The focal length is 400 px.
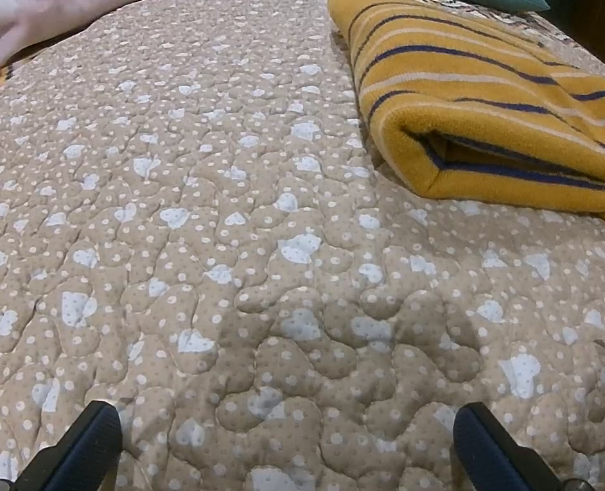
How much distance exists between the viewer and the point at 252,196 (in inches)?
7.36

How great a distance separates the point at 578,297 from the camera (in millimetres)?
153

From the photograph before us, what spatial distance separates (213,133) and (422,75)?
4.86 inches

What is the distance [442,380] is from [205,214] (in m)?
0.123

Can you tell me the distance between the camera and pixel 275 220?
177mm

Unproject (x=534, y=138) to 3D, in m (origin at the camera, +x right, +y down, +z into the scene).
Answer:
(0.114, -0.055, 0.167)

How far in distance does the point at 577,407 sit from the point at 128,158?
0.832ft

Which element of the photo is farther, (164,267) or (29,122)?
(29,122)

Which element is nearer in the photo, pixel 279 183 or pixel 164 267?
pixel 164 267

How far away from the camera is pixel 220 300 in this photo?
14.5 cm

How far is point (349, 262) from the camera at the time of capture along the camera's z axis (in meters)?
0.161

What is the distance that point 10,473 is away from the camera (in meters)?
0.085

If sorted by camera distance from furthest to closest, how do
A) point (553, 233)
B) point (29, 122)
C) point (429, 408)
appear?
1. point (29, 122)
2. point (553, 233)
3. point (429, 408)

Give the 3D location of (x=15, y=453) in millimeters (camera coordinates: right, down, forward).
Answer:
(-94, 65, 90)

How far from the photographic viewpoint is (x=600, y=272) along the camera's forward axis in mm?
165

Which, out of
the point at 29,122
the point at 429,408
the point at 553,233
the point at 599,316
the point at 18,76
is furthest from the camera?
the point at 18,76

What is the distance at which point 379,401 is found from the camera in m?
0.120

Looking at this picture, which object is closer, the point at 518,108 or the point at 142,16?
the point at 518,108

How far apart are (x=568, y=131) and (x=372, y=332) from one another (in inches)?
6.33

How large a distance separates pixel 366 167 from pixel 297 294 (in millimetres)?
90

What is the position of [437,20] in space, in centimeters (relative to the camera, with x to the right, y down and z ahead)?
(9.0, -15.3, 22.3)

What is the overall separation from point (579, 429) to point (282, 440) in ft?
0.368

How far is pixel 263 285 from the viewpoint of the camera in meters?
0.152
